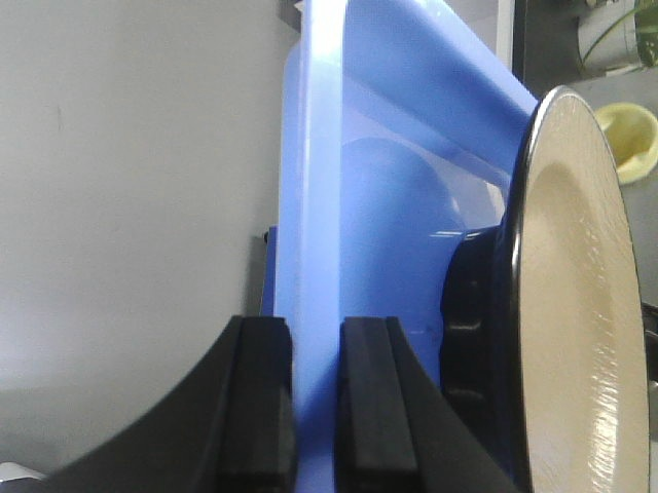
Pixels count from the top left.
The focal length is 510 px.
Prompt: How much more distant from the viewpoint is pixel (129,69) than pixel (294,61) (cm)? No need to be exact. Number only.
Response: 104

Prompt: Find the depth of pixel (332,437). Report lengths in cm. No need to be exact. Number only.
Response: 11

Prompt: How far back from the lens is pixel (62,343) (cm)? No need to be exact. Number only.
Response: 101

Prompt: Is it more than 50cm from the camera to pixel (367,269)? (Y/N)
Response: N

Prompt: How far is pixel (367,269) located from pixel (22,364) (cm)? No need to be exact. Number only.
Response: 98

Prompt: Based on this photo, what's the distance between pixel (80,312) and pixel (332,437) (cm)? No need to be exact. Number only.
Response: 106

Prompt: Camera-to-pixel (22,364) range (cm)? No need to be exact. Number only.
Response: 96

Prompt: Pixel (80,312) — depth (cm)? No need to be exact. Number only.
Response: 104

